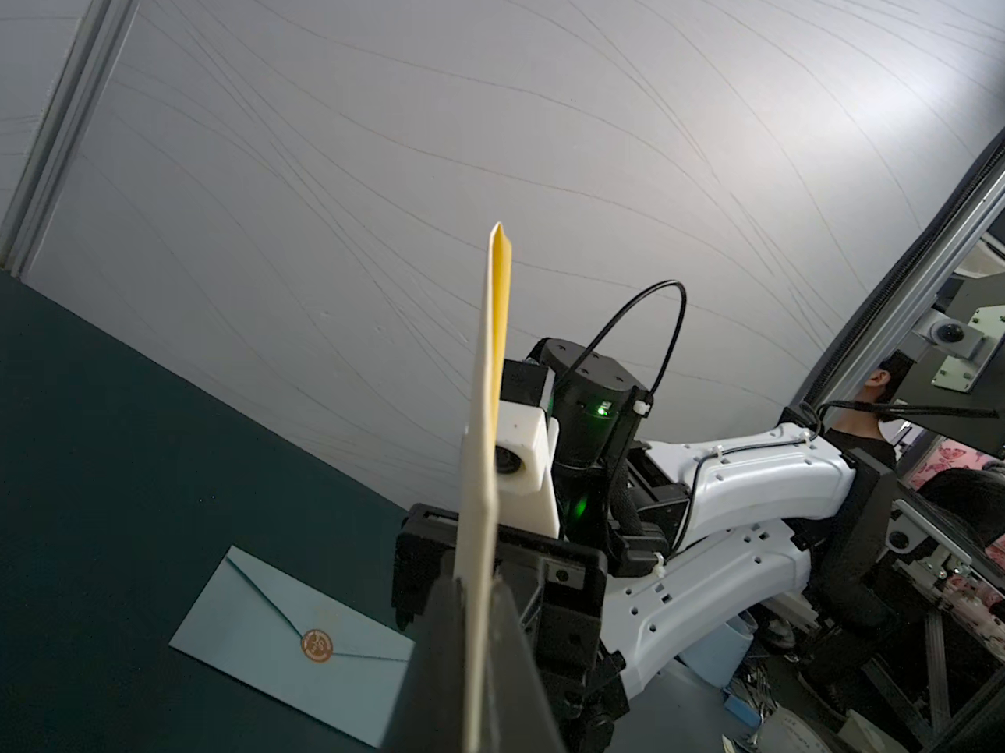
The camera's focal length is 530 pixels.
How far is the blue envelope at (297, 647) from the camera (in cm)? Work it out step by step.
Actual size: about 9.5 cm
Edge pixels: (273, 695), (324, 595)
Apparent size = sqrt((324 - 273)^2 + (695 - 595)^2) = 112 px
Distance from the camera = focal length * actual size / apparent size = 530 * 9.5 / 112 = 45.0 cm
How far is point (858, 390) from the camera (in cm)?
68.5
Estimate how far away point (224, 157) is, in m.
0.684
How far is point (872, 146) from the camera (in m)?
0.653
